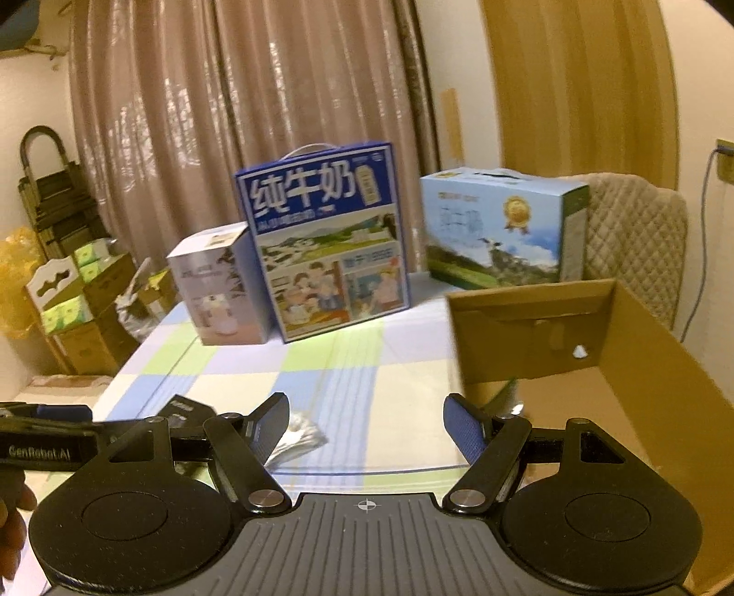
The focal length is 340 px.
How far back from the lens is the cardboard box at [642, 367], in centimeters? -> 27.1
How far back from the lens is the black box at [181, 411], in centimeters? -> 37.5
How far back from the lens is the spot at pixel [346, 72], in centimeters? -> 115.5
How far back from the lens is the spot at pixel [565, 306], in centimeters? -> 33.6
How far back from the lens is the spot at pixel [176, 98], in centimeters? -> 117.4
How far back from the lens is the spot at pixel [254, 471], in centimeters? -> 6.5
